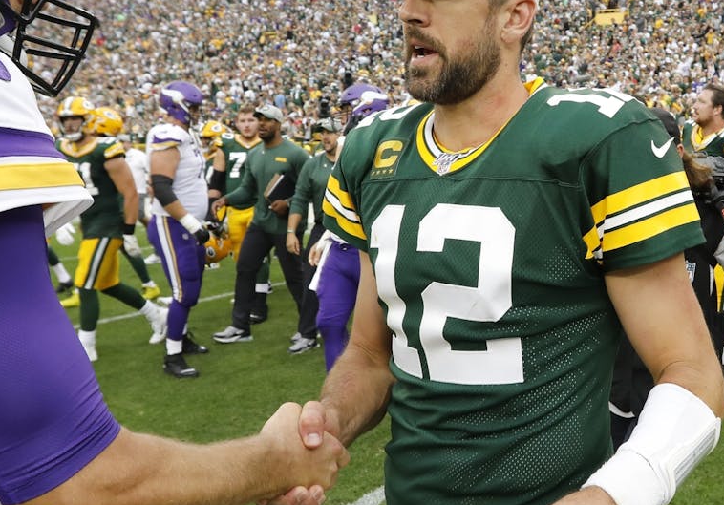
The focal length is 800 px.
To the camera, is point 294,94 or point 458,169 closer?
point 458,169

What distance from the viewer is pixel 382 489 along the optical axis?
5.08 m

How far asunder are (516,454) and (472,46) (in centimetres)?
105

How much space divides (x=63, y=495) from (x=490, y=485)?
1.28m

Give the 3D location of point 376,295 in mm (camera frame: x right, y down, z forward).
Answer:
(38, 122, 2401)

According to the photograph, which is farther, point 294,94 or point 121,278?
point 294,94

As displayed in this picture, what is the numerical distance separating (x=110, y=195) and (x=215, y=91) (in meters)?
26.0

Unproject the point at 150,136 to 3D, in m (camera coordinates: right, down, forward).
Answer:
(-2.26, -1.24, 8.31)

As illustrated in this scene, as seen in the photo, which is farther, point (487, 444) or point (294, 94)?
point (294, 94)

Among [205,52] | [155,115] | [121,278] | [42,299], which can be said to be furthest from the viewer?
[205,52]

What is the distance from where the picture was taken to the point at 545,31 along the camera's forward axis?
3202 centimetres

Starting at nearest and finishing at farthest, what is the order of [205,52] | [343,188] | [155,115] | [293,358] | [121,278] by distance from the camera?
[343,188] < [293,358] < [121,278] < [155,115] < [205,52]

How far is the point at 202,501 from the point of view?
3.98ft

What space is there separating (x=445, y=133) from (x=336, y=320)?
4.02m

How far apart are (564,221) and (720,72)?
27102 millimetres

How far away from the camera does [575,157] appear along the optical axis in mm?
1970

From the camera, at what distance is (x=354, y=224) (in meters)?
2.46

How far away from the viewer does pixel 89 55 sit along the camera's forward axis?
38.3 meters

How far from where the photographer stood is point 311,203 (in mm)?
8052

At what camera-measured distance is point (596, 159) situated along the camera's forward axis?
1956 millimetres

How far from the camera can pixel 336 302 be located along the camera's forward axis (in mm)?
6136

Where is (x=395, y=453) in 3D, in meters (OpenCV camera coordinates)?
(0.08, 0.54, 2.27)

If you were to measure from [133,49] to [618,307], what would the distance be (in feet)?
129
